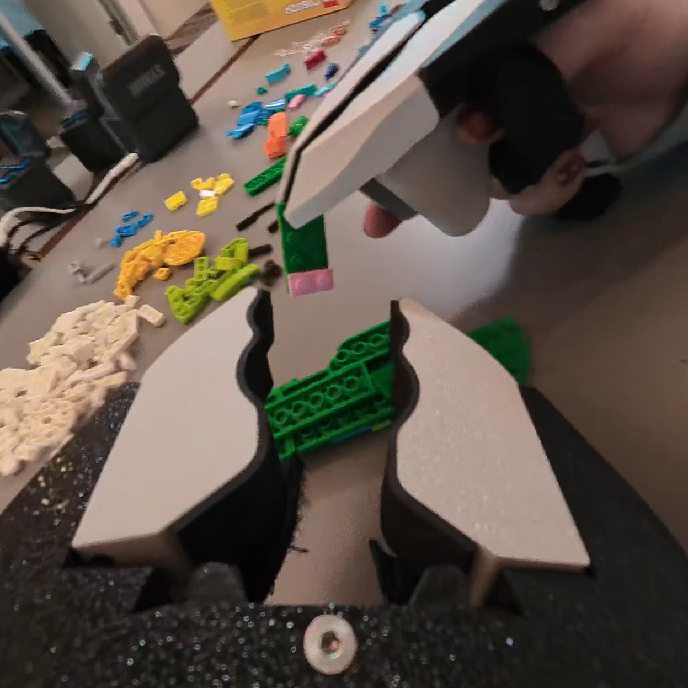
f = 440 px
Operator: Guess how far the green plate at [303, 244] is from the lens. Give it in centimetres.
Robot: I'd estimate 14.8 cm.
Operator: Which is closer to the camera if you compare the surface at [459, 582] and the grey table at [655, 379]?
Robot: The surface at [459, 582], it seems.
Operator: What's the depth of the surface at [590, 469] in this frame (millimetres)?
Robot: Looks like 77 mm.
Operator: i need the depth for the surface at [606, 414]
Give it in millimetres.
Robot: Approximately 155 mm.
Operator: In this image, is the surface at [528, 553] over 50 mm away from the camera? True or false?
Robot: True.
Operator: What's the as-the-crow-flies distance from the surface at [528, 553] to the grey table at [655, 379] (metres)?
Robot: Close to 0.123 m.
